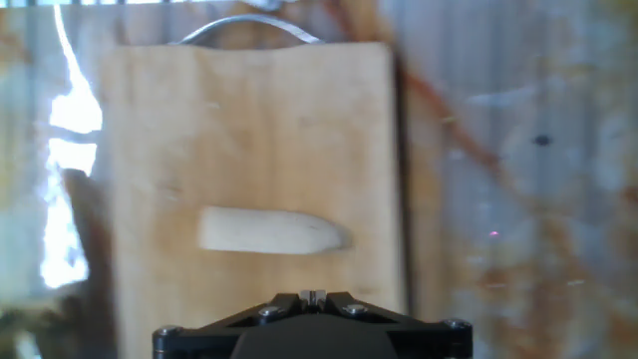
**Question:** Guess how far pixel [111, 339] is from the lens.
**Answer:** ~396 millimeters

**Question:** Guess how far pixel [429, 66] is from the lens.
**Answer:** ~383 millimeters

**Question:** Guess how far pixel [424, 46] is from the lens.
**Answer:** ~383 millimeters

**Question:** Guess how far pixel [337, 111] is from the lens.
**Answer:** ~368 millimeters

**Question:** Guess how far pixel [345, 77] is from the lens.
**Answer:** ~368 millimeters

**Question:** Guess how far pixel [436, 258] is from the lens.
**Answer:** ~386 millimeters

